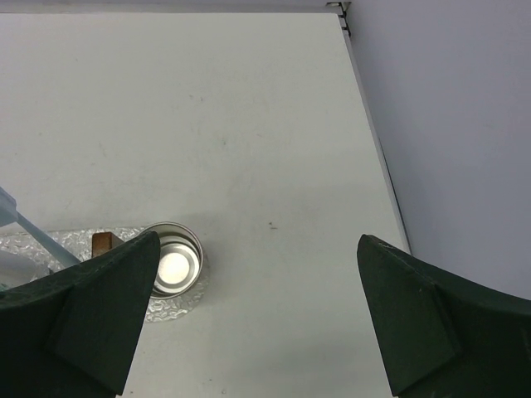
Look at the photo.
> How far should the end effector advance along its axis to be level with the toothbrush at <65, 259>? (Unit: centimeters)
Roughly 8.7 cm.
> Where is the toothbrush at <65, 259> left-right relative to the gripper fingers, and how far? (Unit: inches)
8.0 in to the left.
